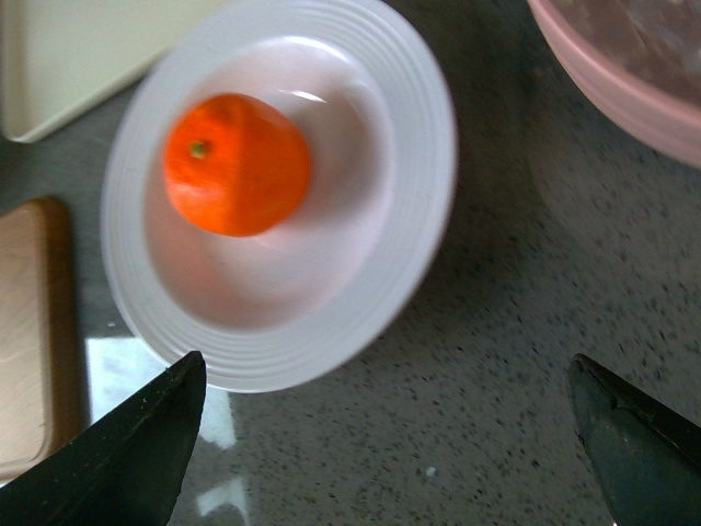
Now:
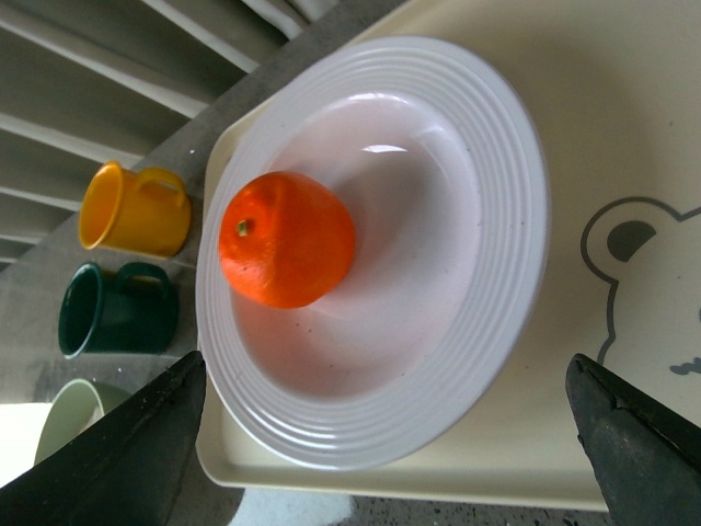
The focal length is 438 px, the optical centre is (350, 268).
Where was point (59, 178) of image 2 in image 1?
out of view
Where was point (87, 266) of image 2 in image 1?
out of view
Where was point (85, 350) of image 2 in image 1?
out of view
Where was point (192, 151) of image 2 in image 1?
out of view
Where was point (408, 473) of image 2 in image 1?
[143, 68]
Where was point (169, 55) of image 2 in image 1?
out of view
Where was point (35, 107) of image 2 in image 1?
out of view
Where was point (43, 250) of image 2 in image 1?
out of view
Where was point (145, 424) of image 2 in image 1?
on the gripper
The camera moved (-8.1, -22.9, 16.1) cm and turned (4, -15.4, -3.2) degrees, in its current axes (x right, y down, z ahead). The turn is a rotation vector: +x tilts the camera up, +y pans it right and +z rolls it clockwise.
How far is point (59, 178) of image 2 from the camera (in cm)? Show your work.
Match in image 1: out of view, so can't triangulate
Depth by eye ≈ 54.6 cm
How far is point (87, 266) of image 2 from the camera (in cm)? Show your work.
Match in image 1: out of view, so can't triangulate
Depth by eye ≈ 35.0 cm
